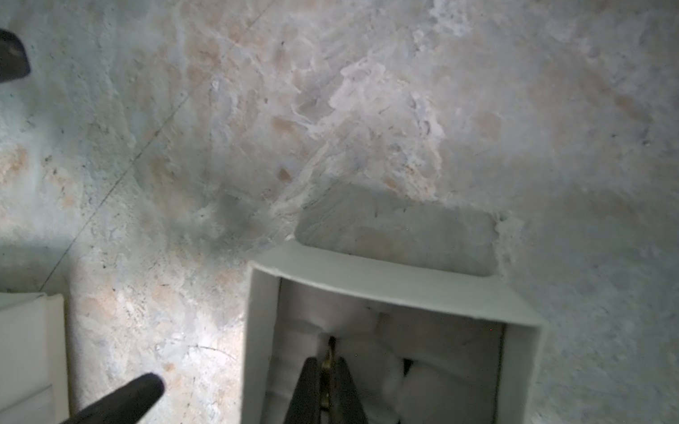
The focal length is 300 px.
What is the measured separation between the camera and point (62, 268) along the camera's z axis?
134mm

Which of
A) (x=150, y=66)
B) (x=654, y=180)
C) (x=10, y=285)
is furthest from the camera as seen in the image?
(x=10, y=285)

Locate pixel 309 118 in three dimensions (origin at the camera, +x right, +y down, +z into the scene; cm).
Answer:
(-1.1, -3.3, 11.2)

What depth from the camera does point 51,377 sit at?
12.5cm

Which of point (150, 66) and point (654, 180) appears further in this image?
point (150, 66)

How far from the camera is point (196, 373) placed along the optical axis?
127mm

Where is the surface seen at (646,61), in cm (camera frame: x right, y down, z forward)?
(9.2, -4.3, 9.6)

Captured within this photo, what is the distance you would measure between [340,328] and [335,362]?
1.1 cm

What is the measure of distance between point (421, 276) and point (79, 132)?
156mm

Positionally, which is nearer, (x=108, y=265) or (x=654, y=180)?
(x=654, y=180)

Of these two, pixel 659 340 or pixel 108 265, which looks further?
pixel 108 265

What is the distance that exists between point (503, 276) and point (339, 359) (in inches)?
2.39

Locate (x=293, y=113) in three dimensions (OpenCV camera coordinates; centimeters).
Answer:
(-1.7, -3.5, 11.3)

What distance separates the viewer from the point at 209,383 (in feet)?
0.41

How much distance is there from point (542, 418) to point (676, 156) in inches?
3.47

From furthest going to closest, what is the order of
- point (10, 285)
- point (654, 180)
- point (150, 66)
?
point (10, 285) > point (150, 66) > point (654, 180)

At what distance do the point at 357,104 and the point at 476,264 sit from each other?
0.07m

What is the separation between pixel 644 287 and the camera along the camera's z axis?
10.2 cm

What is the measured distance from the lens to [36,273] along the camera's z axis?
0.449 ft

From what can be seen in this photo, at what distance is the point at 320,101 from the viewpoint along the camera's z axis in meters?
0.11

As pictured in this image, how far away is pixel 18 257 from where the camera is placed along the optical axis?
0.453ft

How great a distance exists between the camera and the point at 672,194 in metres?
0.10

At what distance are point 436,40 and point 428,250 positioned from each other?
67 millimetres
